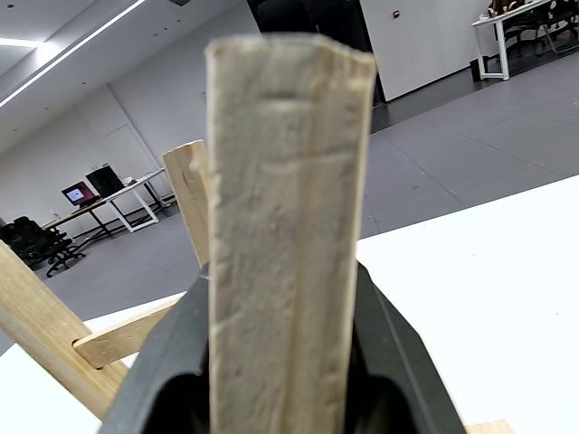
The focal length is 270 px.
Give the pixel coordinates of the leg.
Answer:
[290,226]

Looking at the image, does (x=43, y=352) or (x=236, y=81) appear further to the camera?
(x=43, y=352)

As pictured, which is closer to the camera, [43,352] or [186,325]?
[186,325]

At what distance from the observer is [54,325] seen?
15.2 centimetres

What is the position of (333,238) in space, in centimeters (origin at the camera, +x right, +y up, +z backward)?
(0.8, -0.1, -5.1)

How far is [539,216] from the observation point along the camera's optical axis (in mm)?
313

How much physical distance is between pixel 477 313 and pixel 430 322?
40 millimetres

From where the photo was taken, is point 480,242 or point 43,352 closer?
point 43,352

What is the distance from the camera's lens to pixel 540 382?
0.605 feet

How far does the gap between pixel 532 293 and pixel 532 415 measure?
0.111 meters

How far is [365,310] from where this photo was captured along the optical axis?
6.9 centimetres

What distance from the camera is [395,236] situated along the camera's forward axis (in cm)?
39.2

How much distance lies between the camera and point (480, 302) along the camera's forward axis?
254mm

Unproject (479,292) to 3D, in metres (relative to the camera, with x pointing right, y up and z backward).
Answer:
(0.183, -0.057, -0.263)

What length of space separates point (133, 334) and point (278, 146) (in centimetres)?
15.8

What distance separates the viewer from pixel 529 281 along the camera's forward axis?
25.2 centimetres

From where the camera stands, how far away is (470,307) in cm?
25.4

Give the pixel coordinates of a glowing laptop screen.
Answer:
(76, 193)

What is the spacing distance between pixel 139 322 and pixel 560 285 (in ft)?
1.087
